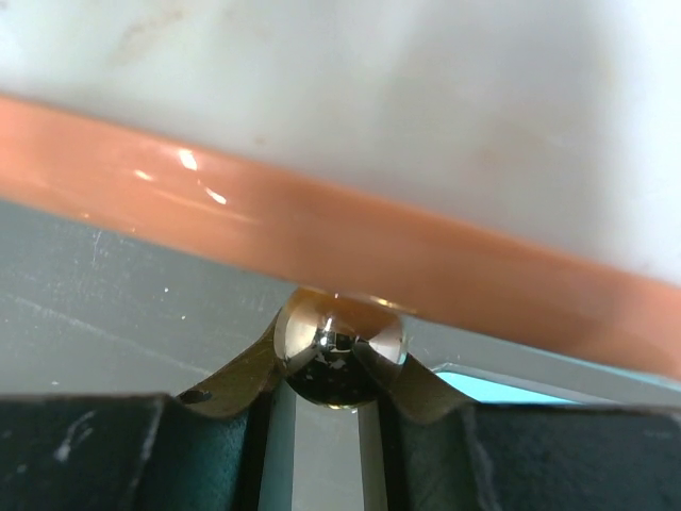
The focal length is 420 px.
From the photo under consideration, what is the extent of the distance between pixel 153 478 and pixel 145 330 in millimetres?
263

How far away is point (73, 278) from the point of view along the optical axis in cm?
27.0

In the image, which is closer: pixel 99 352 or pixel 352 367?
pixel 352 367

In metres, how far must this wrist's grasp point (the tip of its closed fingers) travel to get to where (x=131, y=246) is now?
0.185

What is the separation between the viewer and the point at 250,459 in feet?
0.198

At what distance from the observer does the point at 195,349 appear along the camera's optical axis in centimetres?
27.4

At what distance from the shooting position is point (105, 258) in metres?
0.272

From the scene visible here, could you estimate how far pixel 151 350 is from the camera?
27.2 centimetres

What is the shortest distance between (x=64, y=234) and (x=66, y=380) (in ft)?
0.312

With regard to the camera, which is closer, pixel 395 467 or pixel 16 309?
pixel 395 467

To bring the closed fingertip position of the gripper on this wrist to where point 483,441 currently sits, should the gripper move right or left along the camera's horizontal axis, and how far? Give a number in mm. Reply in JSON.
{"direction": "right", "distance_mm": 17}

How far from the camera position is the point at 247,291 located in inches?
10.90

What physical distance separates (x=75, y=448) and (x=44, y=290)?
0.295 metres

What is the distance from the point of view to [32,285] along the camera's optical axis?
0.269 metres

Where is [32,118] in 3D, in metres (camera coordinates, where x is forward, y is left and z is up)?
(0.080, 0.060, 0.027)

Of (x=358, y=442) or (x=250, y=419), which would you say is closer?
(x=250, y=419)

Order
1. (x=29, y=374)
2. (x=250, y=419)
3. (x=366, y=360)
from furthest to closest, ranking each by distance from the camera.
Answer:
1. (x=29, y=374)
2. (x=366, y=360)
3. (x=250, y=419)

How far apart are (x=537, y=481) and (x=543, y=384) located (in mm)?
297

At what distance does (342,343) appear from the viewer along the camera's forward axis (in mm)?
102

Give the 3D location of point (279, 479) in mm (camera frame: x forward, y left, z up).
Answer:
(91, 13, -48)

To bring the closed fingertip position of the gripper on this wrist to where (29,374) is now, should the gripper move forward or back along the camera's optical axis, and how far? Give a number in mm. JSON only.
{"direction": "forward", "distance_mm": 118}

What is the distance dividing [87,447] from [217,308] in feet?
0.832

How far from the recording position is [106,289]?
0.272 m

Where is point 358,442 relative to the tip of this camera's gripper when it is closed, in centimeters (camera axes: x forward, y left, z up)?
(13.0, -1.6, -10.3)

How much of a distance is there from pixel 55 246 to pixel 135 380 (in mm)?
102

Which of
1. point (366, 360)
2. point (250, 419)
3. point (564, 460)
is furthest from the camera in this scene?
point (366, 360)

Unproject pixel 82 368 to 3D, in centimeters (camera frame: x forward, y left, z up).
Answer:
(26.9, 16.8, -7.2)
